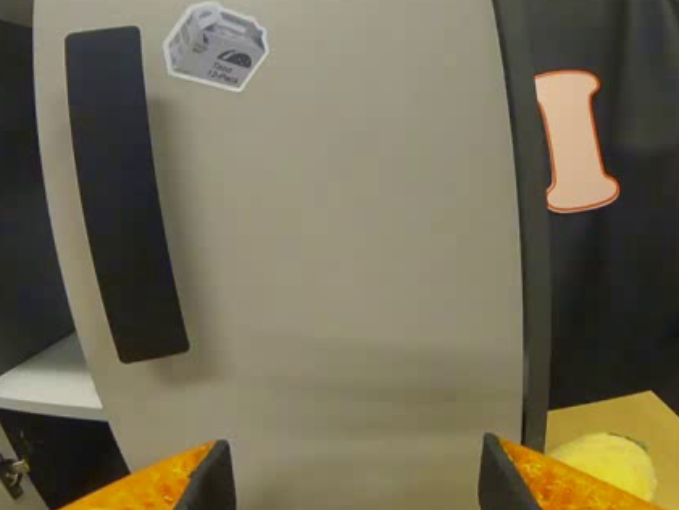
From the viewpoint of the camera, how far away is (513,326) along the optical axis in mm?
312

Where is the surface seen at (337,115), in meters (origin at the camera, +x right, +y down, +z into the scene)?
(-0.001, -0.083, 0.261)

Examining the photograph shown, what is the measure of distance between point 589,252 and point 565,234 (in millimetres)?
70

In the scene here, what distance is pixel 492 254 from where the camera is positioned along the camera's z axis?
298mm

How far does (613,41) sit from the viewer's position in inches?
35.11

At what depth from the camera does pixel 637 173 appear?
0.911 m

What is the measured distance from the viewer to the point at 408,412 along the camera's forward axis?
1.007ft

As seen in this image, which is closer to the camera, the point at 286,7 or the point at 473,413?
the point at 286,7

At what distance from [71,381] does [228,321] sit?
10.74 inches

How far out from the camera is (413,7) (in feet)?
0.837

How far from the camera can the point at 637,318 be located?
0.943 m

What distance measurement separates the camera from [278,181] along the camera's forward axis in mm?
260

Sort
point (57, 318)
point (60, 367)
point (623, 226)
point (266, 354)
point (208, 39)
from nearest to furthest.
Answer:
point (208, 39), point (266, 354), point (60, 367), point (57, 318), point (623, 226)

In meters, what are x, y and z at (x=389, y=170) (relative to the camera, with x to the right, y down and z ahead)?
(0.027, -0.052, 0.273)

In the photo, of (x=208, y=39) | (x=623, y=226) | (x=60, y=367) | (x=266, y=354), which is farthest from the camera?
(x=623, y=226)

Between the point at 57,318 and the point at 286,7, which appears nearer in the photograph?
the point at 286,7

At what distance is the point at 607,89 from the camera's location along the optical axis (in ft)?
2.976

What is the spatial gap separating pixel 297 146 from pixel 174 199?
0.230 ft

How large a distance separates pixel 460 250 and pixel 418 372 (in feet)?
0.285

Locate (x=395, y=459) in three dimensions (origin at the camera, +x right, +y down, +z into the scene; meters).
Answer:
(0.036, 0.152, 0.312)

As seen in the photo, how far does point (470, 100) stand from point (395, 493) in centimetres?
29.1

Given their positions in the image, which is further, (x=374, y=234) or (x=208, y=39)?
(x=374, y=234)

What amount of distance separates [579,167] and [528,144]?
29.28 inches
